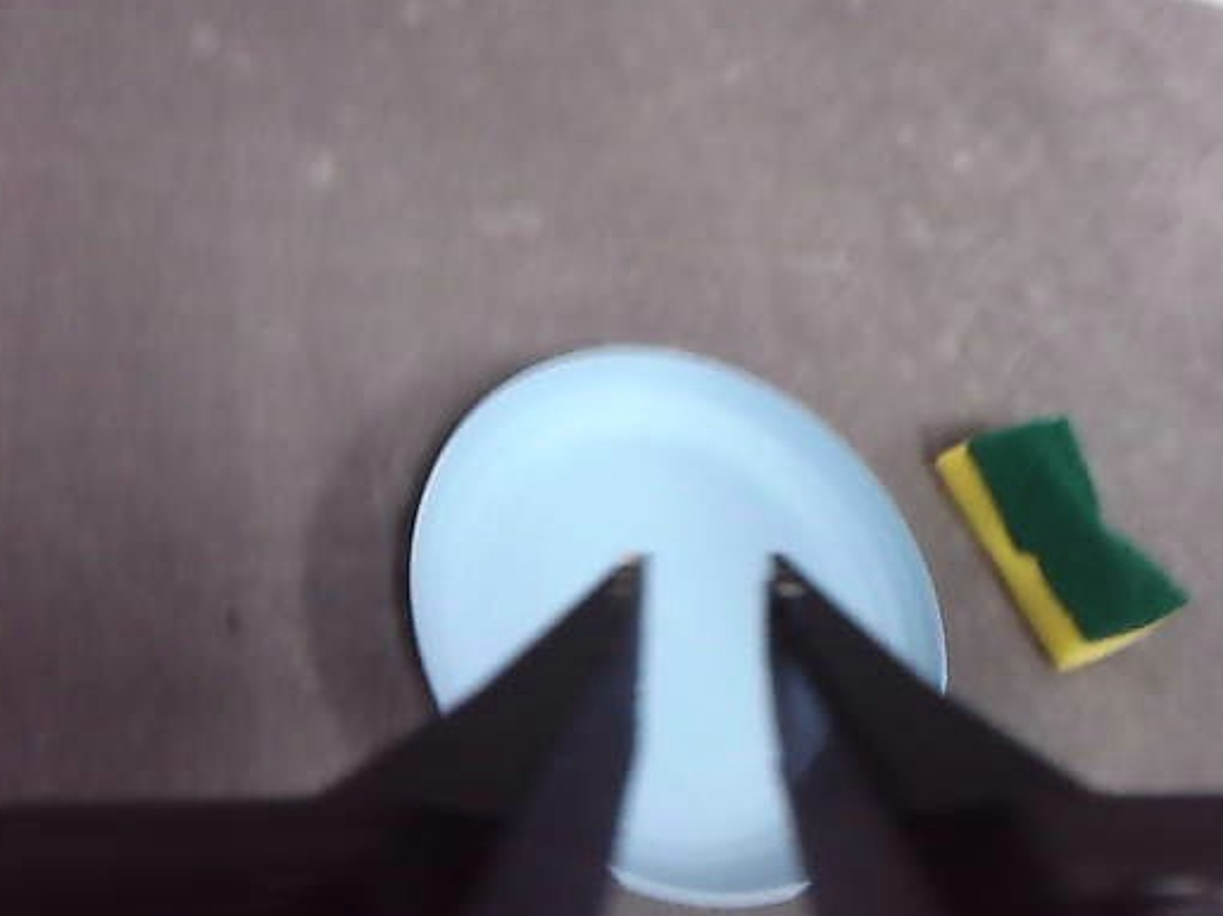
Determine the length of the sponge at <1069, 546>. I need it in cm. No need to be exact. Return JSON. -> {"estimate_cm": 11}
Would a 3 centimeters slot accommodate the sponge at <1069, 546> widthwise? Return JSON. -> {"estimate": false}
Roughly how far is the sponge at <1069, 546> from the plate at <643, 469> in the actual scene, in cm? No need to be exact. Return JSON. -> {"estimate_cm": 20}
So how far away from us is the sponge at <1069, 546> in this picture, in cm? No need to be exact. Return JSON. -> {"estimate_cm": 48}
